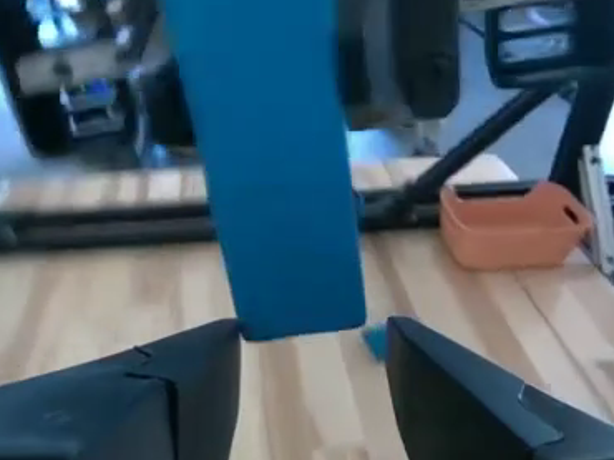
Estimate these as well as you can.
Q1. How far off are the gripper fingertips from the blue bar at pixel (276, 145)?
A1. Distance is 1.6in.

